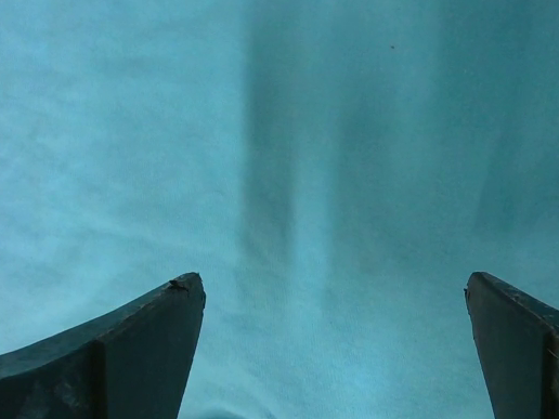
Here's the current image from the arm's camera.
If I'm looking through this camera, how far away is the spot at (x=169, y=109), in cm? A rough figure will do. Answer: 20 cm
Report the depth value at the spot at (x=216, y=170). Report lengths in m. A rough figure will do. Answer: 0.20 m
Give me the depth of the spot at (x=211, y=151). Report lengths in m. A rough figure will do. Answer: 0.19 m
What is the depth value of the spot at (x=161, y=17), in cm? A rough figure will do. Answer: 19 cm
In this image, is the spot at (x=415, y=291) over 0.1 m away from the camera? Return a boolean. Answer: True
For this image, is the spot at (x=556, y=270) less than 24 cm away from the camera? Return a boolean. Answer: True
